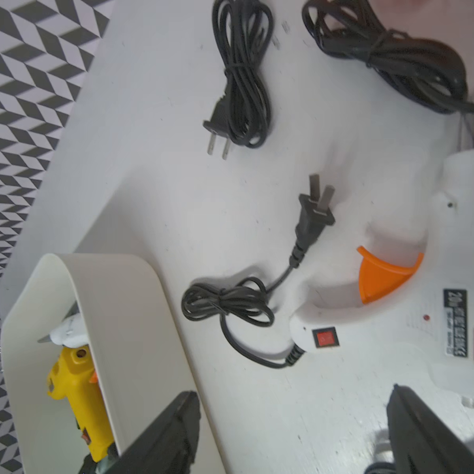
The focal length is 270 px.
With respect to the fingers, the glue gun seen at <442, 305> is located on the right.
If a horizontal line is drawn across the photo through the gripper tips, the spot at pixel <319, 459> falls below it.
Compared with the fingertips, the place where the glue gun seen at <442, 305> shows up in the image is higher.
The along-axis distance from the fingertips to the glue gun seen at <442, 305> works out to 38 millimeters.
